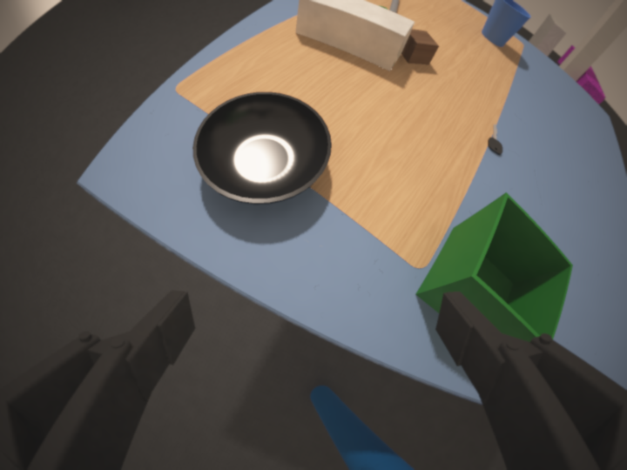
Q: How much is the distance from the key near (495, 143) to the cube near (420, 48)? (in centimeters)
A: Around 15.5cm
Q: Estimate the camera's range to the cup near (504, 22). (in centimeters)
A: Around 35.4cm
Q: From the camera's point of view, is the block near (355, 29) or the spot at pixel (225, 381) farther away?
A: The spot at pixel (225, 381)
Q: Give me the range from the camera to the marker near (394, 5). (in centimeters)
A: Around 37.1cm
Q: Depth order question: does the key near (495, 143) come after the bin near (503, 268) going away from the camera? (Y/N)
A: Y
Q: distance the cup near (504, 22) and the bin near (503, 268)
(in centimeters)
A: Around 48.0cm
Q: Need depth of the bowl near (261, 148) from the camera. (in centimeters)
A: Around 25.0cm
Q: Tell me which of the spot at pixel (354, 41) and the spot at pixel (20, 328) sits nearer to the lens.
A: The spot at pixel (354, 41)
